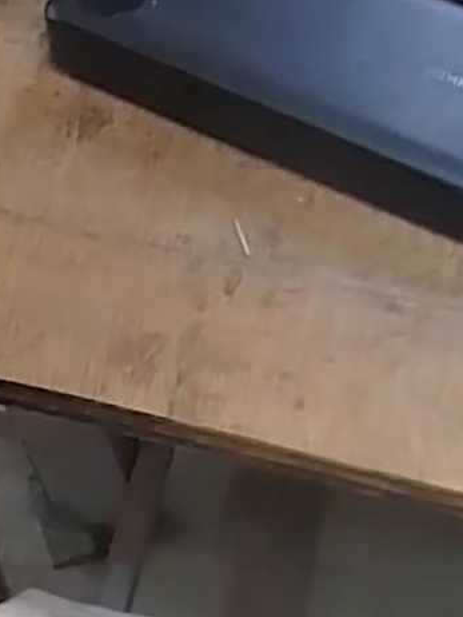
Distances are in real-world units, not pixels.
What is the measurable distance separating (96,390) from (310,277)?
7.1 centimetres

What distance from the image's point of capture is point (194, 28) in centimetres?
28.1

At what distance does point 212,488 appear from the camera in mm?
883

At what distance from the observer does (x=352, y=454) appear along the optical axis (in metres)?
0.241

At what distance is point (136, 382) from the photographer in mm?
247

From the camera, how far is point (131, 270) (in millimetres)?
266

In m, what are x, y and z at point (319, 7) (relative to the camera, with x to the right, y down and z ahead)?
(0.027, -0.092, 0.286)

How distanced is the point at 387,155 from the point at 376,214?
2.3 cm

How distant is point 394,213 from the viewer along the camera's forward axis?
11.13 inches

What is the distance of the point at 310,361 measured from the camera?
0.254 metres

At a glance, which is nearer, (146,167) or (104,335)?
(104,335)

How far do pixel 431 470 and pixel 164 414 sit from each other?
0.069 metres

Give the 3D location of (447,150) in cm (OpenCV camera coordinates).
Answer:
(6.0, -4.4, 26.5)

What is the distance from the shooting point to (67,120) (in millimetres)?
295

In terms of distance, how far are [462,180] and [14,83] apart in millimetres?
147

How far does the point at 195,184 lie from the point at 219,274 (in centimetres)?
3.4

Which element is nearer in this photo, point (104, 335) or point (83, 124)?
point (104, 335)

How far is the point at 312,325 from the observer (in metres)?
0.261

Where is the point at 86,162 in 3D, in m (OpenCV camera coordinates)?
(-0.045, -0.045, 0.287)

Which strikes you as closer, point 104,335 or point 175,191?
point 104,335

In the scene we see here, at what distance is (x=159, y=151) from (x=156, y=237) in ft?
0.114
